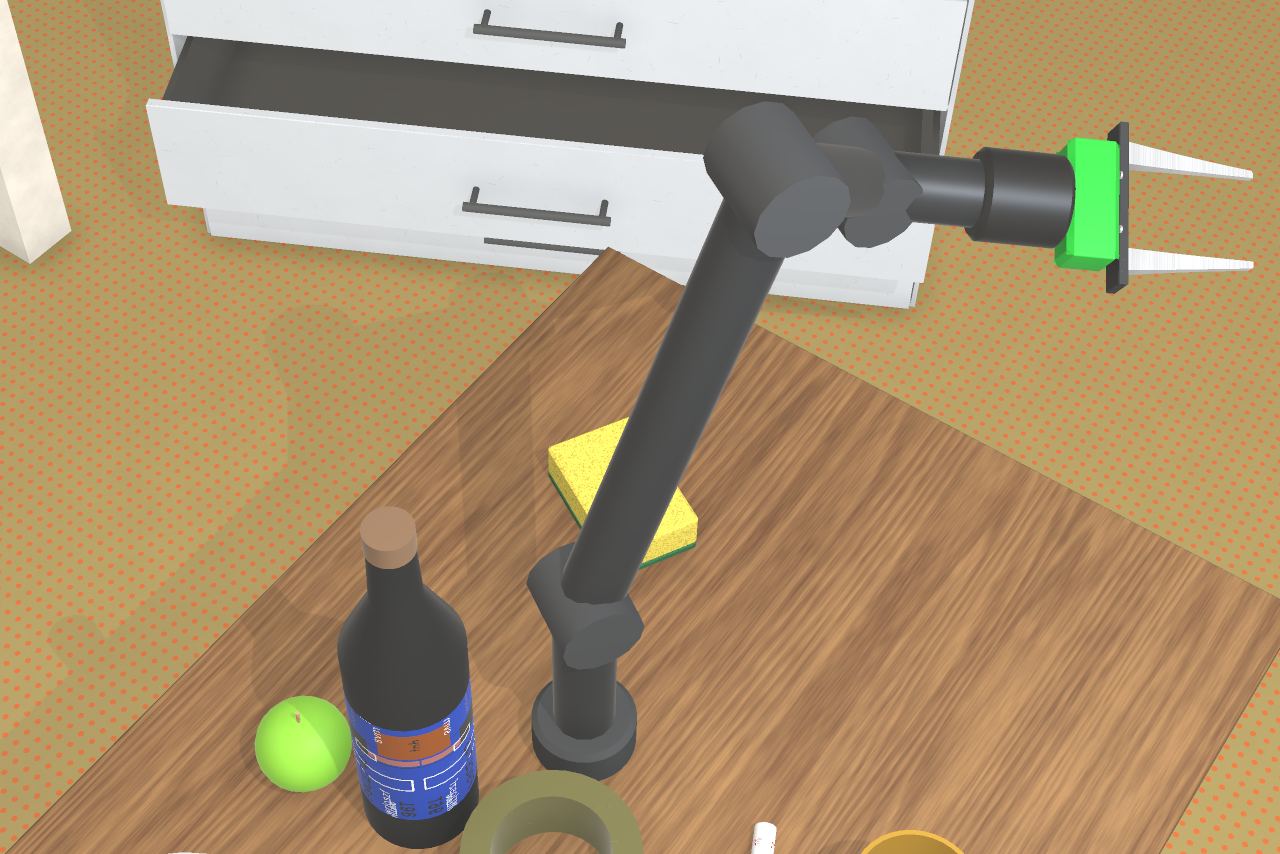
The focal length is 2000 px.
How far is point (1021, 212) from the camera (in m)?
1.178
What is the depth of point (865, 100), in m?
2.243
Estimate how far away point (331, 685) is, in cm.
137.0
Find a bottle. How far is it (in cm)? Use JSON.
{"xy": [408, 694], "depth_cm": 114.9}
